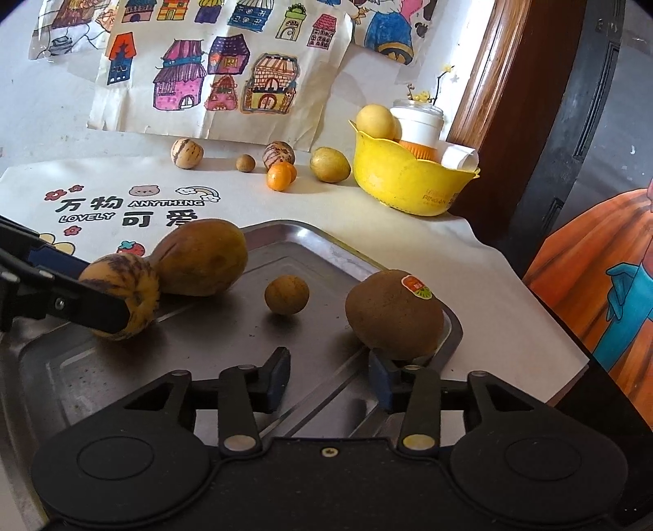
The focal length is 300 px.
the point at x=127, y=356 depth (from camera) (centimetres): 14.4
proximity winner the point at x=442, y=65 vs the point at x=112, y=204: point at x=112, y=204
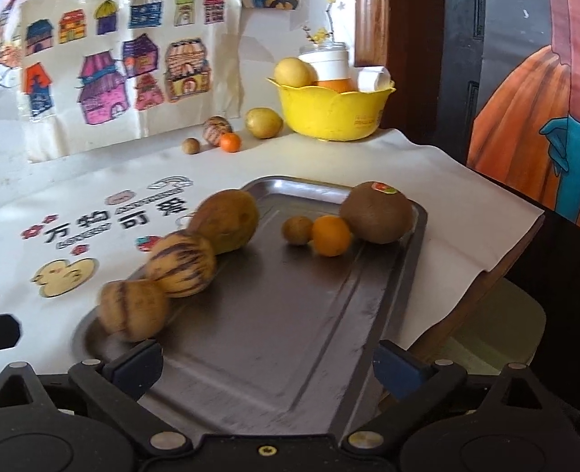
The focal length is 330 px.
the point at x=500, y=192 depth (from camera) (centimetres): 43.0
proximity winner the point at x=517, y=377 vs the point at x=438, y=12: point at x=517, y=377
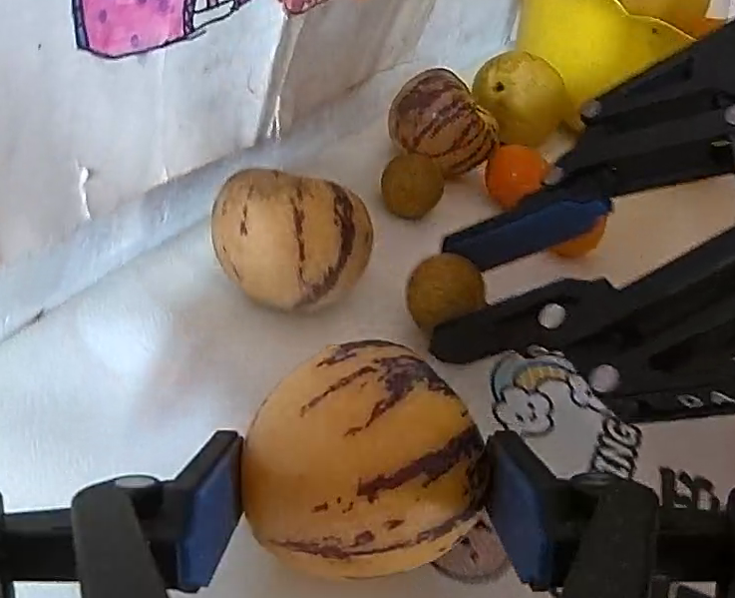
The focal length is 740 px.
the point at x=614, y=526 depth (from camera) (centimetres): 8.8
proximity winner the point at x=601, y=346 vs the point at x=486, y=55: point at x=601, y=346
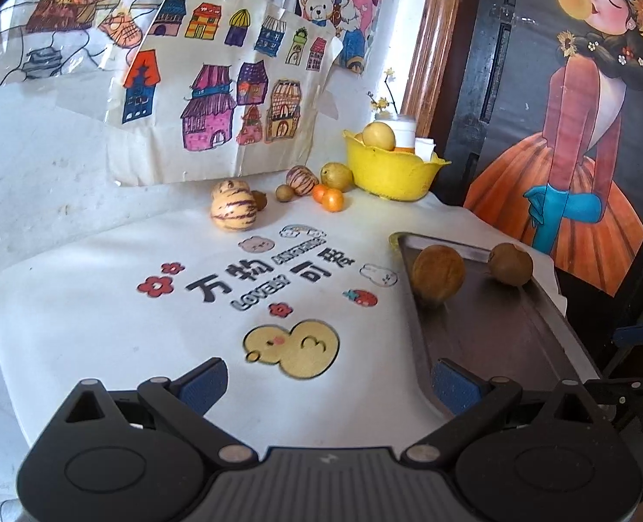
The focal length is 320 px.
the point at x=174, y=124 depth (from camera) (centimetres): 31.8
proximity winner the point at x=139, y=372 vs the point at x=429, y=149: point at x=139, y=372
